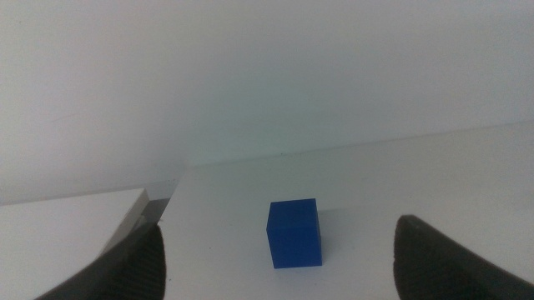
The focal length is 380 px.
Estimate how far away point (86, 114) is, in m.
0.633
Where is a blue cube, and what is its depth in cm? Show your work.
Pixel: (294, 232)
Edge pixels: (290, 200), (296, 266)
Size in the image = sqrt((296 - 290)**2 + (266 - 200)**2) = 66 px
True size ~ 6.9 cm
Depth = focal length * true size / size in the image = 380 * 6.9 / 66 = 39.7 cm
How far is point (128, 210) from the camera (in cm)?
56.4
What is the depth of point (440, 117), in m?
0.608
